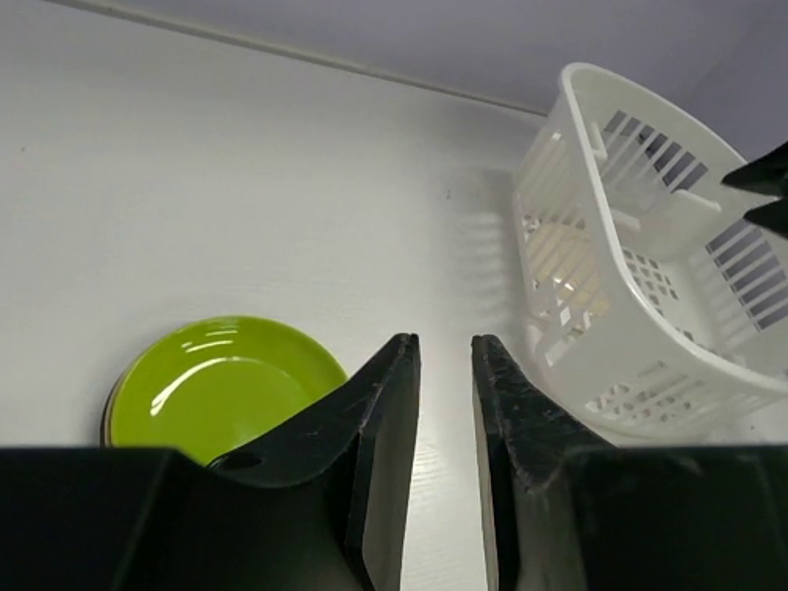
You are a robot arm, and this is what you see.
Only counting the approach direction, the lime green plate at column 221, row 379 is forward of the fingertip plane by 5.0 in.
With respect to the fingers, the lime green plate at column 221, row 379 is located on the left.
